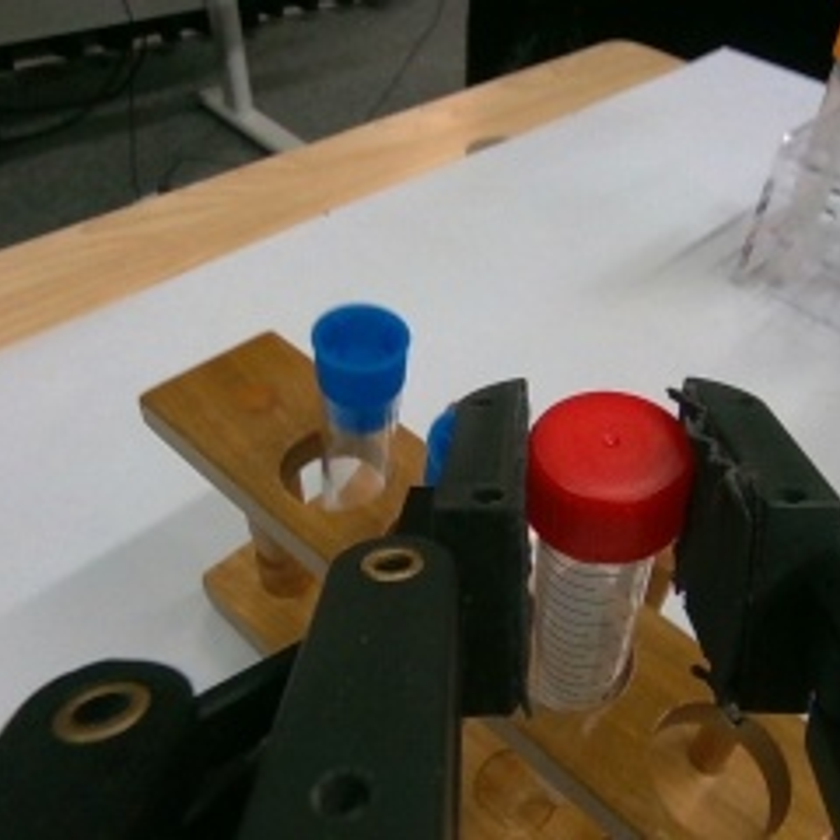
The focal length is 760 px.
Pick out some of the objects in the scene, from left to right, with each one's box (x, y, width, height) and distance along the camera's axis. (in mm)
- wooden tube rack: [140, 332, 690, 504]; 124 mm
- blue-capped tube: [312, 304, 98, 207]; 130 mm

